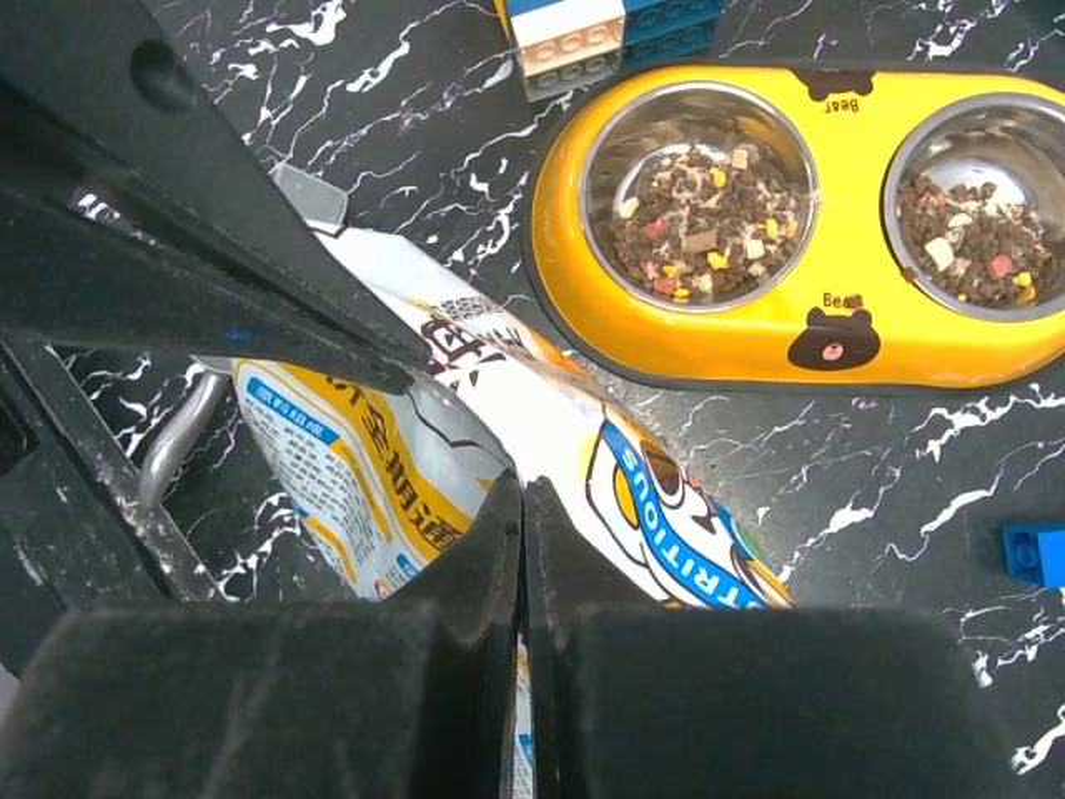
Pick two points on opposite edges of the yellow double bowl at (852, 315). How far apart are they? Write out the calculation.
Real size ≈ 18.6 cm
Edges: (795, 70), (795, 382)
Size in the image = 382 − 70 = 312 px
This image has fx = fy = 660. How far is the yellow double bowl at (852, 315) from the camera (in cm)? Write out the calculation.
Distance = focal length × real size / size in the image = 660 × 18.6 / 312 = 39.3 cm
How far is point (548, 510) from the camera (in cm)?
12.0
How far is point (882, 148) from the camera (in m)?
0.38
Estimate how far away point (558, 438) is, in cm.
17.4
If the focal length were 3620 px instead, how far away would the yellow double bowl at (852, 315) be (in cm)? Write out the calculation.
Distance = focal length × real size / size in the image = 3620 × 18.6 / 312 = 215.8 cm
